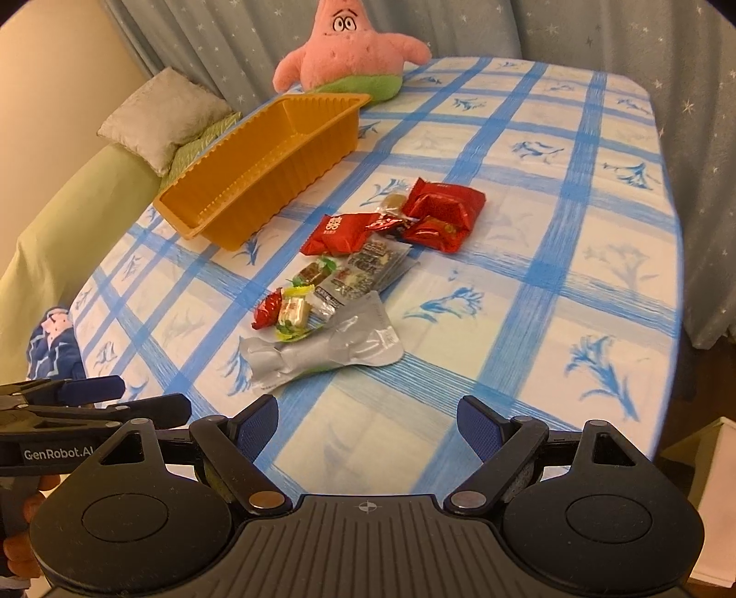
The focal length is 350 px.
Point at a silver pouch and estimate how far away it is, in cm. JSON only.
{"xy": [321, 349], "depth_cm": 22.8}
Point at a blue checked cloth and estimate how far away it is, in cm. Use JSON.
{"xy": [574, 229], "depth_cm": 24.0}
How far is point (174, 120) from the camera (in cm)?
100.2
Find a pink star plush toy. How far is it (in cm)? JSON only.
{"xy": [349, 50], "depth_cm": 38.5}
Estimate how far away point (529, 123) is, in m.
0.341
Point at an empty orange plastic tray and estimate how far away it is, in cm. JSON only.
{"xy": [215, 183], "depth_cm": 45.4}
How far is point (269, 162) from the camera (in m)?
0.472
